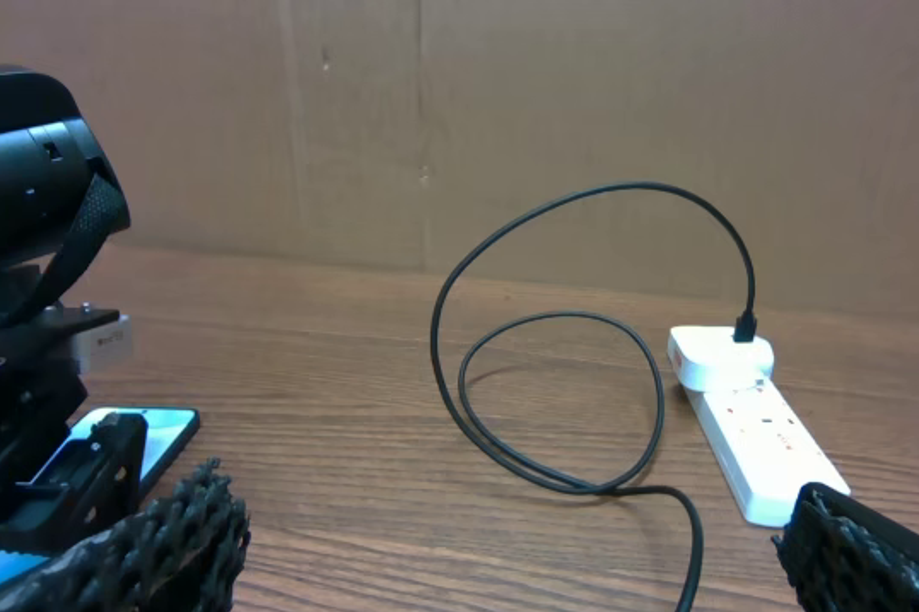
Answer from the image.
Given the gripper's current pointing direction, how far ahead of the fingertips is the phone? [cm]
=> Roughly 23 cm ahead of the tips.
What left-right shift would put the TCP in line with the phone? [cm]
=> 24 cm to the left or so.
